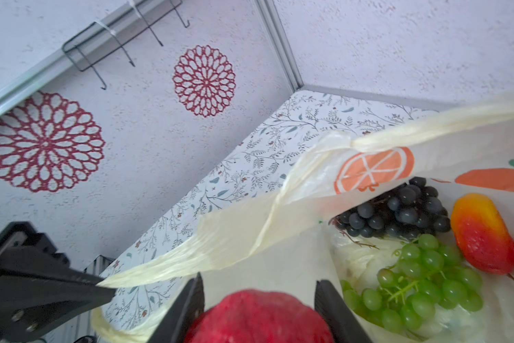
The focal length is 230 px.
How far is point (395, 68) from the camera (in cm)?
46.5
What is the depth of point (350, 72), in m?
0.56
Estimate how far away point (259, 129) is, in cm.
64.9
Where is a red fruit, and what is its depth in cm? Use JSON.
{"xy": [261, 332], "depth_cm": 6.3}
